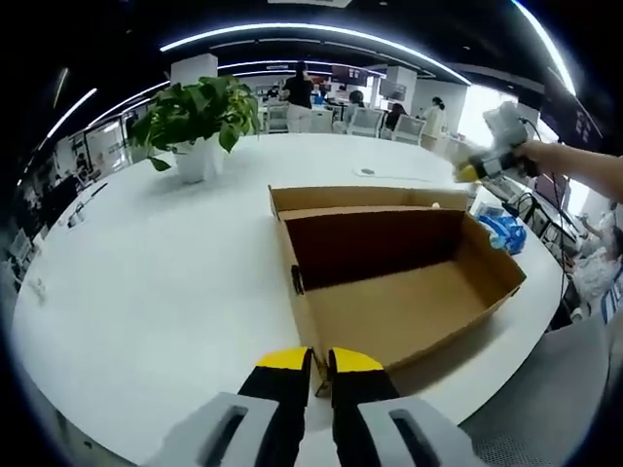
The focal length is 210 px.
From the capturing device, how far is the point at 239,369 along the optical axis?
0.562 feet

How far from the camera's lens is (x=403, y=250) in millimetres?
282

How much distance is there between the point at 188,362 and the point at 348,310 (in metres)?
0.194

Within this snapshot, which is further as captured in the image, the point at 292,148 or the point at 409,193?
the point at 292,148

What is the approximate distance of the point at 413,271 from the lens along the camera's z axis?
286 millimetres

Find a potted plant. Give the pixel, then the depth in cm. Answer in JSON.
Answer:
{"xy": [200, 122], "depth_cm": 32.5}

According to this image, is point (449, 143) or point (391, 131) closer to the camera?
point (391, 131)

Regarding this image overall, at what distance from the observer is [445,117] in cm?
244.9

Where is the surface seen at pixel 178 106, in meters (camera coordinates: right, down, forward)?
(-0.311, -0.322, 0.276)

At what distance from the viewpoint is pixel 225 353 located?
0.181 metres

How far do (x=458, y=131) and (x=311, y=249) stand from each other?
546.3 cm

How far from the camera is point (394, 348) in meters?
0.198

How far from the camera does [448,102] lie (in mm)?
3259

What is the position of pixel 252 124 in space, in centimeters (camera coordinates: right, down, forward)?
(-19.1, -36.2, 46.6)

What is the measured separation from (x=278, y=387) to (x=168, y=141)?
520 millimetres

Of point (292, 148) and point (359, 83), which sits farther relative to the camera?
point (359, 83)

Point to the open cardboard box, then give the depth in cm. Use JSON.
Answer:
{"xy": [389, 282], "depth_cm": 26.7}

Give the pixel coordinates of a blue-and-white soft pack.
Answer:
[501,229]

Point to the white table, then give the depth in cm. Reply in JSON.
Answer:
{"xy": [146, 292], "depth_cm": 21.4}

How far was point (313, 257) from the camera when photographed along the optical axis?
0.241 metres

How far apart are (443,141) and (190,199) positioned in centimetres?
426.2
